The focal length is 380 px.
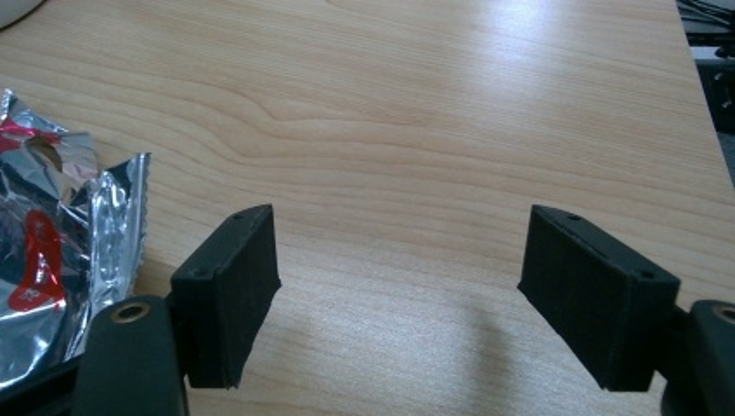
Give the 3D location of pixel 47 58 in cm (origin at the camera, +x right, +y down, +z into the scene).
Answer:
(-17.1, -8.0, 20.0)

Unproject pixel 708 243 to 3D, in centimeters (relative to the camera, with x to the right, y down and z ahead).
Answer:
(12.2, 1.3, 13.3)

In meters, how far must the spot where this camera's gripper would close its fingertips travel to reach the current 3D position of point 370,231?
0.03

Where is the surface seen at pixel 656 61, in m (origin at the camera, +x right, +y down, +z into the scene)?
(0.152, -0.077, 0.196)

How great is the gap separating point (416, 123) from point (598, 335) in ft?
0.39

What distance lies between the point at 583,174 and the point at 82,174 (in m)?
0.19

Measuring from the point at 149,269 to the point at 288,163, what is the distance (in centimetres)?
6.4

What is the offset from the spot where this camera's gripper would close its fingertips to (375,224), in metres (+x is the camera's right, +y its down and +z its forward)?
(-0.006, 0.000, 0.026)

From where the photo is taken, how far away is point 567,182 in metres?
0.15

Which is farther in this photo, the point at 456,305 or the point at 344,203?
the point at 344,203

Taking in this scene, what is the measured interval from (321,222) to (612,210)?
11.0cm

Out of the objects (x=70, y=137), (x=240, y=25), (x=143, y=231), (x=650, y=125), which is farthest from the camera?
(x=240, y=25)

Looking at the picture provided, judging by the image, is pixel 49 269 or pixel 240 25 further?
pixel 240 25

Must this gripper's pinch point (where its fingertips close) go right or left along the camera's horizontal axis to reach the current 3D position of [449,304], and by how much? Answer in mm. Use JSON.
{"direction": "right", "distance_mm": 18}

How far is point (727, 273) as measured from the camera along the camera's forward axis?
12.7 centimetres

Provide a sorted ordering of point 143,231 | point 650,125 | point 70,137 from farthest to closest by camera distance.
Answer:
point 650,125, point 70,137, point 143,231

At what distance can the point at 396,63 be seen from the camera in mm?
196

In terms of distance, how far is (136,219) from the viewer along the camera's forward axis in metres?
0.09

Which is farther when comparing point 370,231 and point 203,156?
point 203,156

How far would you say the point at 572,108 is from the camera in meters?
0.17

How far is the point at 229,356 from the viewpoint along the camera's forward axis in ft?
0.22

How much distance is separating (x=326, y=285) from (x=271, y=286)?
3.4 centimetres

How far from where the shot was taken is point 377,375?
108 millimetres

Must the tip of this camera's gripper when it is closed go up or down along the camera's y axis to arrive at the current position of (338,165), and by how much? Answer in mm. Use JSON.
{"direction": "up", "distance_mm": 24}

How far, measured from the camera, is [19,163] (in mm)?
117

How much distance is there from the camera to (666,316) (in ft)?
0.21

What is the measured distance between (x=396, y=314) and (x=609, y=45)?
0.19 m
